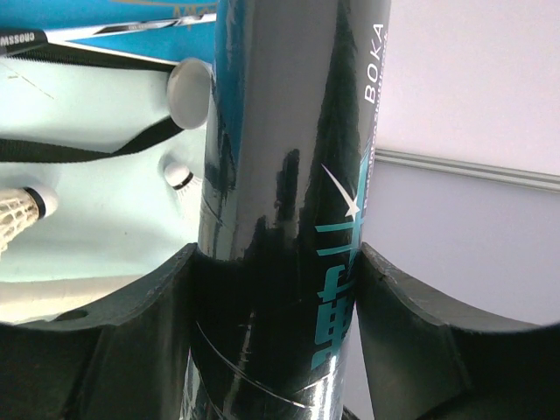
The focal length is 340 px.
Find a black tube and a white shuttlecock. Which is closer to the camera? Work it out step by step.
Black tube: pixel (298, 67), depth ≈ 10.6 cm
White shuttlecock: pixel (24, 206), depth ≈ 23.6 cm
Depths: 10.6 < 23.6
Answer: black tube
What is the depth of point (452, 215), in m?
0.854
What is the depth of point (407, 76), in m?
0.656
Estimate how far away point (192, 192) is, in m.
0.387
